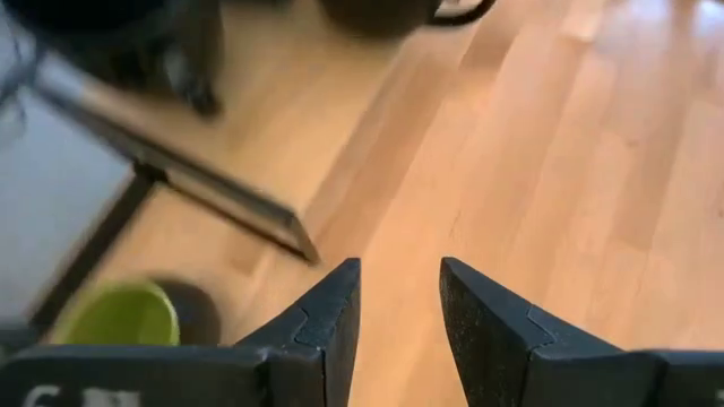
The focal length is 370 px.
Compared with the point at <351, 24>, is the point at <350, 227> farther from the camera? (yes/no)
Answer: Yes
Compute the depth of the point at <563, 137> in camera coordinates. [inches]
Answer: 17.5 in
What is the distance between the camera and the green mug at <125, 317> (inches)?
Answer: 12.0 in
In this photo, does the point at <501, 227> lie less than 11 in from the point the shot was taken from? (yes/no)
Answer: No
Give an estimate of the distance between the point at <549, 137> and the green mug at <125, 317>. [inches]
Answer: 19.0 in
how about the point at <239, 188>, is it farther than 3.7 in from the camera
(yes/no)
Answer: Yes
